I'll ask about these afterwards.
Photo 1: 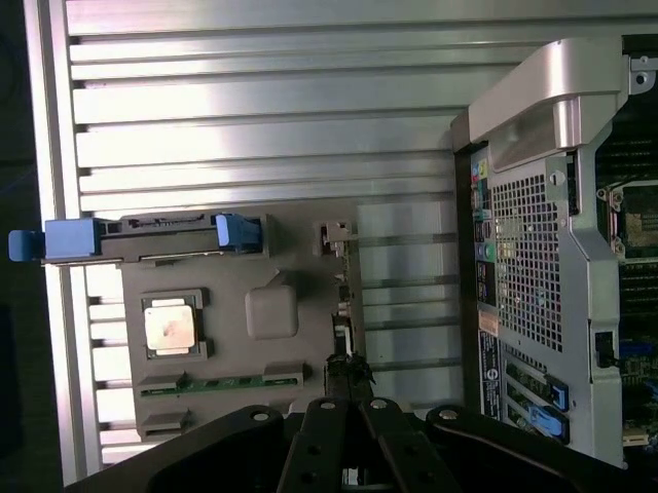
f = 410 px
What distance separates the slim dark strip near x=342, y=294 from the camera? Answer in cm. 30.9 centimeters
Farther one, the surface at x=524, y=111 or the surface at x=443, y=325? the surface at x=443, y=325
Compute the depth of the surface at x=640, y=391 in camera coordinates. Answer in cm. 37.3 centimeters
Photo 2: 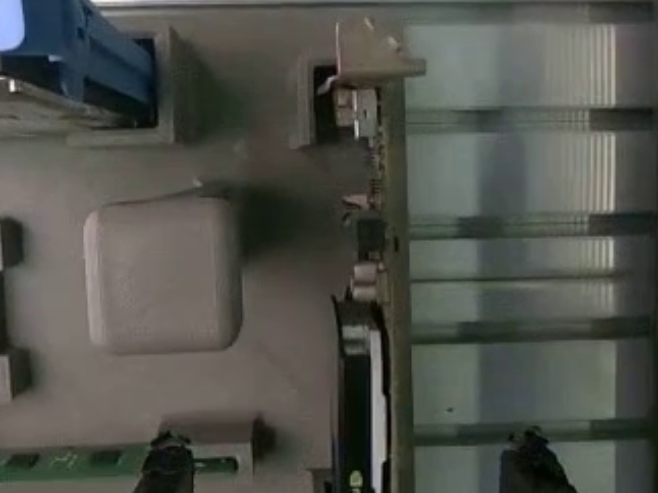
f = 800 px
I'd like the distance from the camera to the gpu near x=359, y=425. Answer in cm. 22.4 centimeters
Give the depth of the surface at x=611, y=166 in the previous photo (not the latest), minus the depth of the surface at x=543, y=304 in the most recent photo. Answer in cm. 5.8 centimeters
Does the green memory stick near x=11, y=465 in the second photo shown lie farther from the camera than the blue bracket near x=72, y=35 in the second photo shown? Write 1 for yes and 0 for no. 1
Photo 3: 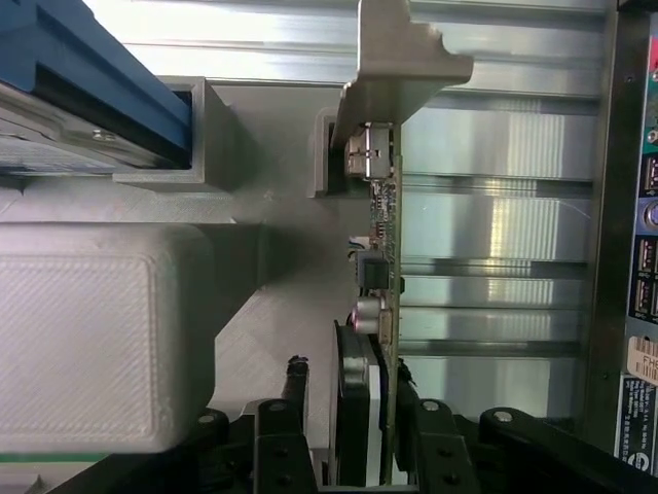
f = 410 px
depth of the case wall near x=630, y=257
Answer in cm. 18.0 centimeters
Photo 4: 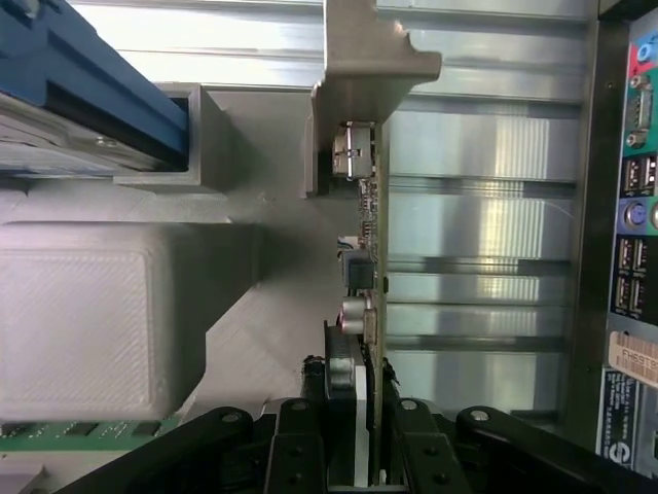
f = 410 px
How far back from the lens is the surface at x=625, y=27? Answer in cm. 18.0 centimeters
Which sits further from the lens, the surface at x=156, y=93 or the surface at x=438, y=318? the surface at x=438, y=318
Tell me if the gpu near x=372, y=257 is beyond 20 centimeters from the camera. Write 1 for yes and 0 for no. 0
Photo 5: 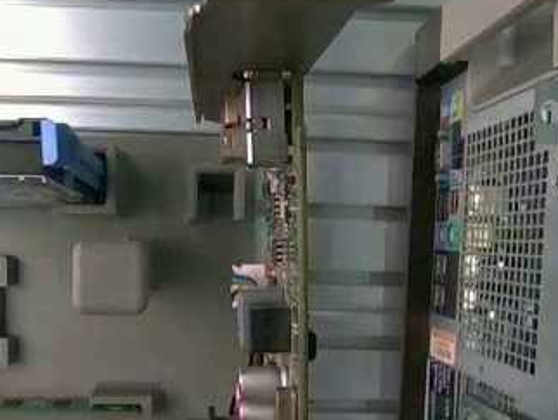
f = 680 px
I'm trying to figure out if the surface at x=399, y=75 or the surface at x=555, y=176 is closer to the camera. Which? the surface at x=555, y=176
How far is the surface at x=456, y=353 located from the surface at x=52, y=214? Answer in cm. 24.1 centimeters
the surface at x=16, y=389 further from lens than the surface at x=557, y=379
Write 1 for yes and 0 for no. 1
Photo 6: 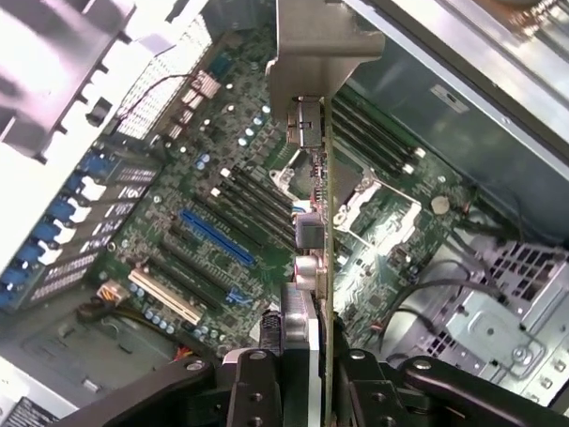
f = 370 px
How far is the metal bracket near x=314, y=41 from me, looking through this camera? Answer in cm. 9.0 centimeters
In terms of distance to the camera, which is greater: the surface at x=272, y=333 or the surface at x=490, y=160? the surface at x=490, y=160
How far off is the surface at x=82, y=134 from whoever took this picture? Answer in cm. 23.3 centimeters
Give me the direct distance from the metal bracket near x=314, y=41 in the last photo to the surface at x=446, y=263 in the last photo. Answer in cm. 36.6 centimeters
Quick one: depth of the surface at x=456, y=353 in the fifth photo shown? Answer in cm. 36.7 centimeters
